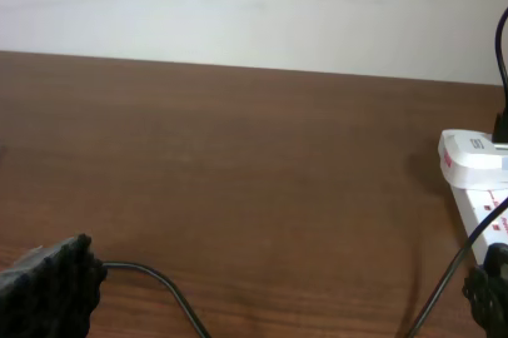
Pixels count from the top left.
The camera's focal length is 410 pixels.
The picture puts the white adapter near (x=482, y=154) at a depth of 0.343 m.
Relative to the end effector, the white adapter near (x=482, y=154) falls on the right.
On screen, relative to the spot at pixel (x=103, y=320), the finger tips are higher.
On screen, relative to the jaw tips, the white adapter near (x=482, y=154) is higher.
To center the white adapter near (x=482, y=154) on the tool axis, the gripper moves 0.161 m right and 0.104 m down.
